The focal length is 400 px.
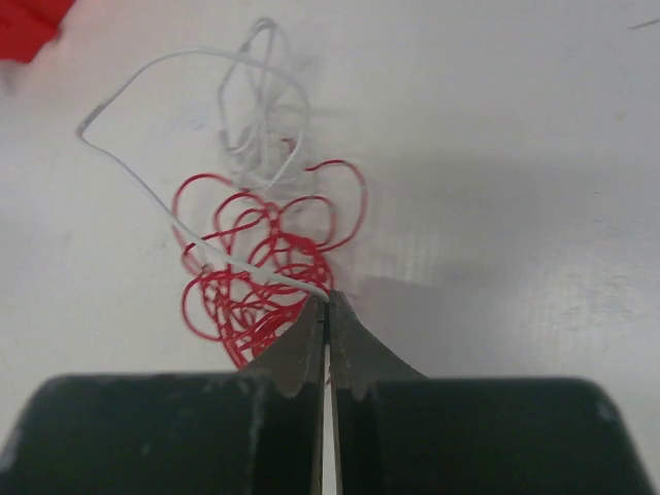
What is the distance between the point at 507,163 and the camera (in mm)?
167

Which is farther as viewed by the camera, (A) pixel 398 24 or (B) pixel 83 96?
(B) pixel 83 96

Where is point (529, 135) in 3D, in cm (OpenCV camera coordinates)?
(8.2, -4.8, 16.4)

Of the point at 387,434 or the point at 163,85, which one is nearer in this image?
the point at 387,434

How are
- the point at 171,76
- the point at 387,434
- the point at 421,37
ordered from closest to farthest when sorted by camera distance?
the point at 387,434 < the point at 421,37 < the point at 171,76

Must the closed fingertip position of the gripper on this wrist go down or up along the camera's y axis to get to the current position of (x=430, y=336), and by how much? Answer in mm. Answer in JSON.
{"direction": "down", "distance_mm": 19}

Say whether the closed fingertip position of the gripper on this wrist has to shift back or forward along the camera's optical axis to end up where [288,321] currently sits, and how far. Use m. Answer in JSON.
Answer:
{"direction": "forward", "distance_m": 0.050}

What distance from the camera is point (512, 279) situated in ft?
0.54

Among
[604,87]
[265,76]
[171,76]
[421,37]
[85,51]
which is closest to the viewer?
[604,87]

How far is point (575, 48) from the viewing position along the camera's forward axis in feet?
0.52

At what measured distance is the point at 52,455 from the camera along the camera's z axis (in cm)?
3.0

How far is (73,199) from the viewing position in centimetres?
25.5

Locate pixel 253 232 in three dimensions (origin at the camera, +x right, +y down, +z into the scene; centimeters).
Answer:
(-4.0, -1.1, 20.9)

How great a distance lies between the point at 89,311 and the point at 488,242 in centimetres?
23.5

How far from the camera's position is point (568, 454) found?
3.0cm

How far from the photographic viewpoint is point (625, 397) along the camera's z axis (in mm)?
151

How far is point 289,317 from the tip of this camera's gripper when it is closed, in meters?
0.06

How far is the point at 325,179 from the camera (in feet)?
0.64

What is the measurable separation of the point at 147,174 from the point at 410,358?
0.587 feet

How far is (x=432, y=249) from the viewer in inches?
6.98

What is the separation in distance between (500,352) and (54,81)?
1.022ft

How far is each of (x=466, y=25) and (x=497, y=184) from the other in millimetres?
71

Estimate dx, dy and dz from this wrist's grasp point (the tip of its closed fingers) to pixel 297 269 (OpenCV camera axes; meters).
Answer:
(-0.015, -0.009, 0.048)

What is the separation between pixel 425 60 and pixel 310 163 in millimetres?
70

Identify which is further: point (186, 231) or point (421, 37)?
point (186, 231)

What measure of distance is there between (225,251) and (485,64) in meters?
0.15

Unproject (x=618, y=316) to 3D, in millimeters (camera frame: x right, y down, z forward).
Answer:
(110, 24, 153)
